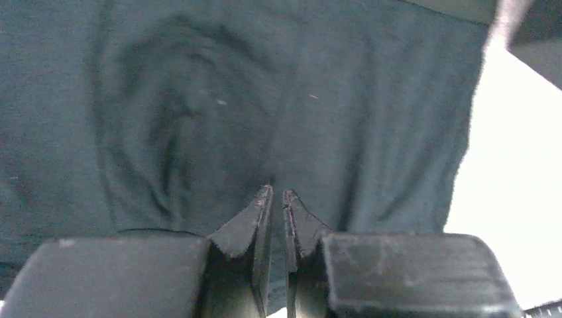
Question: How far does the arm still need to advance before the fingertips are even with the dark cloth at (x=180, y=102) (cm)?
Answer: 3.5 cm

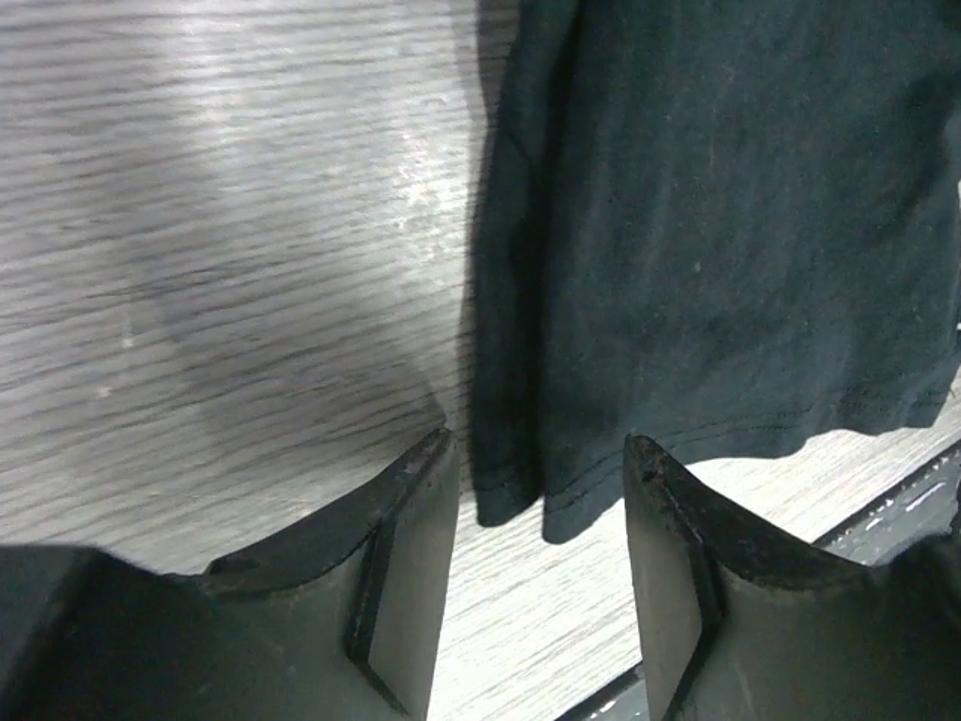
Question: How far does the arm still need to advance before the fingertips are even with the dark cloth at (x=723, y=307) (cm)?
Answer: 4.4 cm

